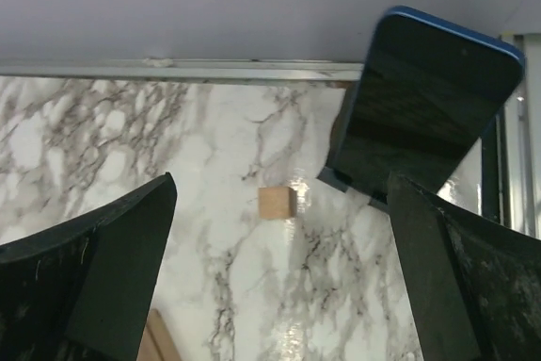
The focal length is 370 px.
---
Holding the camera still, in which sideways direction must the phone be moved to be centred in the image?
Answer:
Left
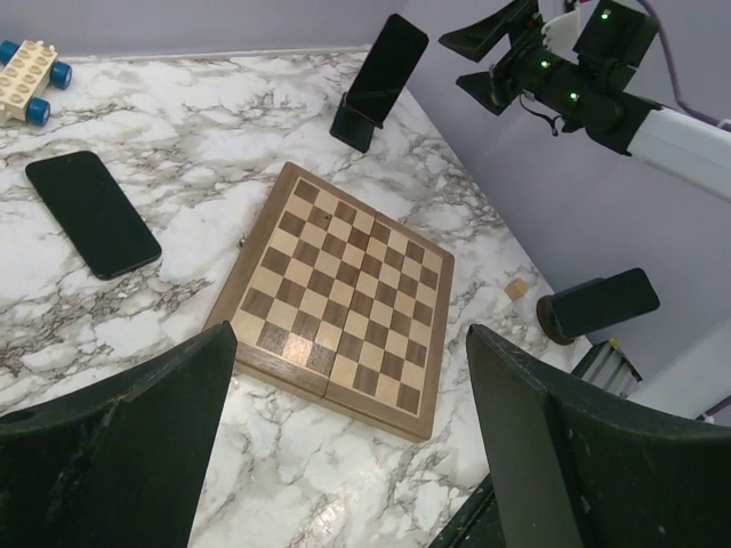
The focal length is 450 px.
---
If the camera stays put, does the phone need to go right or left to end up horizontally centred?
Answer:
Right
